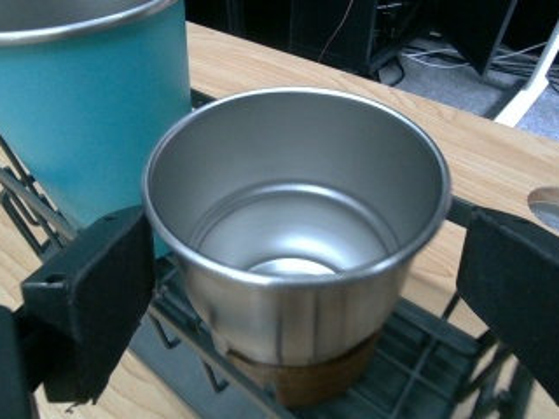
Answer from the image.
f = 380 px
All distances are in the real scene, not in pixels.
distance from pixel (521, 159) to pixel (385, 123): 10.1 in
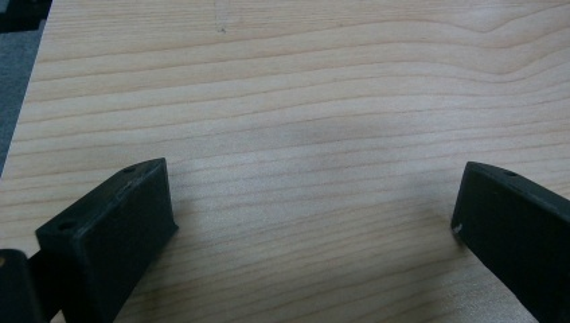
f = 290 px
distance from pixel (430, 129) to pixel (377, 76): 1.2 in
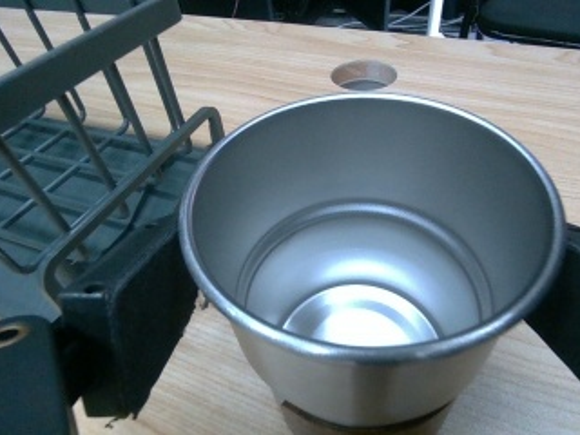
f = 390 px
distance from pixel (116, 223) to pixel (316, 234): 3.4 in
